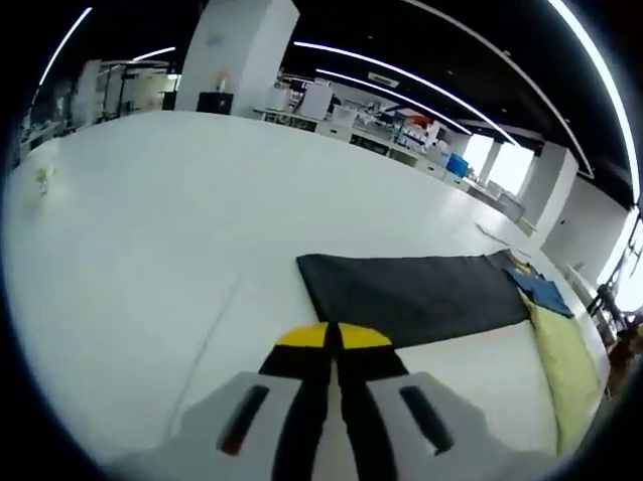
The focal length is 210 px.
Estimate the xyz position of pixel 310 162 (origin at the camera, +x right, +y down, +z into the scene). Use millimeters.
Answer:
(-24, -167, 433)

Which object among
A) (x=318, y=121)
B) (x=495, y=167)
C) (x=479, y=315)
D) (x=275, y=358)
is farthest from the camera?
(x=495, y=167)

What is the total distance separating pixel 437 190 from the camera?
2.117ft

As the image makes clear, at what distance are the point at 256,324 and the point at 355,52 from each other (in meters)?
5.320

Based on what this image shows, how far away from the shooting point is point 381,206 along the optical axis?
327 mm

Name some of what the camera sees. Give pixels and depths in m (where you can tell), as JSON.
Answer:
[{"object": "dark grey template sheet", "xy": [412, 291], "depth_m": 0.176}, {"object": "garment", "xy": [563, 356]}, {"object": "white table", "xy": [150, 220], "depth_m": 0.150}]

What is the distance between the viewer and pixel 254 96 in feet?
6.913

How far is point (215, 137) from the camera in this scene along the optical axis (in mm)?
445

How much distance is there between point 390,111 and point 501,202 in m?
4.874

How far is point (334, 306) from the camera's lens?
0.141m

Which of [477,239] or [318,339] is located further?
[477,239]

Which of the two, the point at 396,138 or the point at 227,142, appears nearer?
the point at 227,142

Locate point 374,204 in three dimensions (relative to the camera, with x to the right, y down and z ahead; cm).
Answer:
(8.4, -5.7, 32.7)

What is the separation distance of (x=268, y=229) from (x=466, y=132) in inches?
315.96

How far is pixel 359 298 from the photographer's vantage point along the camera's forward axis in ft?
0.506

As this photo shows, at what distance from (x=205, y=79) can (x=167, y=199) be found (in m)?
2.621

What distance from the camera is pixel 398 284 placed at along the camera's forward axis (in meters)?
0.180

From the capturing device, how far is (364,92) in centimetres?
526.6
